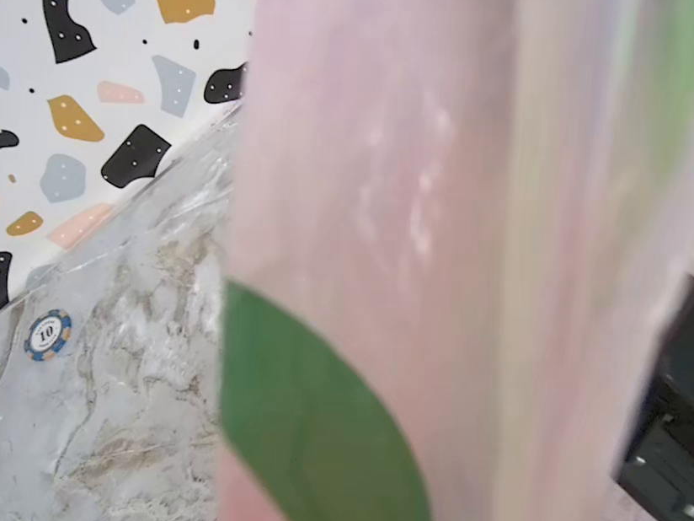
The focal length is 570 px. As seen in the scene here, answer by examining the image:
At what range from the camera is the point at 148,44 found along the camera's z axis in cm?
50.8

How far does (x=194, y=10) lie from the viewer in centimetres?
51.1

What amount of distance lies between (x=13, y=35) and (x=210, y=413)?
0.282m

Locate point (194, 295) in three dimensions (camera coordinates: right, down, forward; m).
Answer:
(-0.105, 0.027, 0.428)

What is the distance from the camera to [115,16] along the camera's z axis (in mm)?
489

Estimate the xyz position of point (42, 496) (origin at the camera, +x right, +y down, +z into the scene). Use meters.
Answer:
(-0.197, 0.147, 0.389)

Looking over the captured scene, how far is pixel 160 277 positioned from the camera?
45.2 cm

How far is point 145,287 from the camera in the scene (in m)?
0.454

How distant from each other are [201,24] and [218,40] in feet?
0.054

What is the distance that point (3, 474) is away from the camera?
41.5 centimetres

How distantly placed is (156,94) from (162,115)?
0.016 m

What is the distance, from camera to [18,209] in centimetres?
51.8

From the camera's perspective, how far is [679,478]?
0.137 m

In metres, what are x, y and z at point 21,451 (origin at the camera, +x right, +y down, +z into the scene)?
(-0.222, 0.127, 0.418)

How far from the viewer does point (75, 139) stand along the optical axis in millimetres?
514
